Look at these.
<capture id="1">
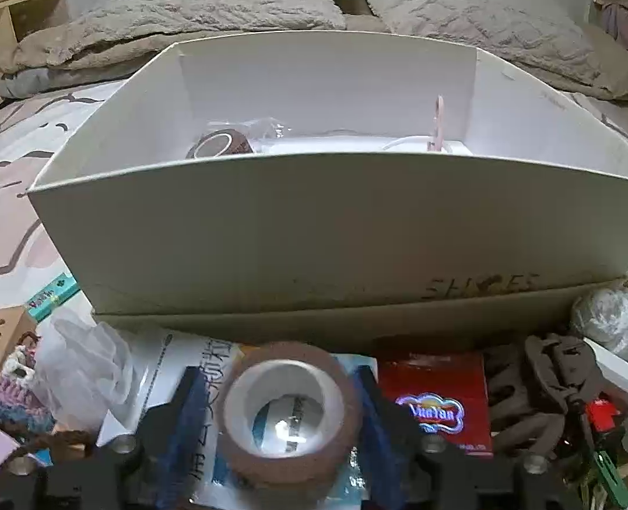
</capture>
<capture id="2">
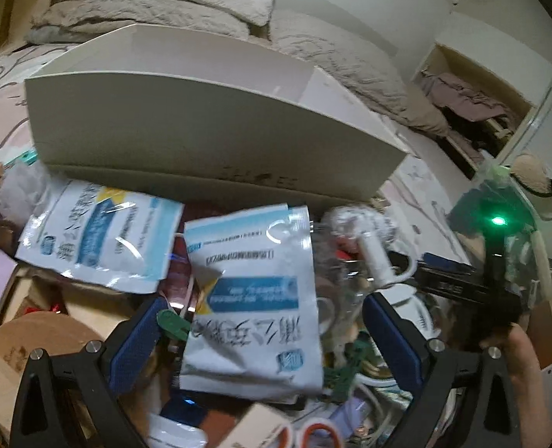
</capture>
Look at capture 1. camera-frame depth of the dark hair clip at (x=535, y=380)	12.7 cm
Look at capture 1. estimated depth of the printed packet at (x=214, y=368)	12.7 cm
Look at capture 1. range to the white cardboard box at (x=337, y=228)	12.2 cm
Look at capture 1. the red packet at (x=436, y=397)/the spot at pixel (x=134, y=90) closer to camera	the red packet at (x=436, y=397)
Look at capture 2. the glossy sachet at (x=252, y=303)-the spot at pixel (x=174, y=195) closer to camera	the glossy sachet at (x=252, y=303)
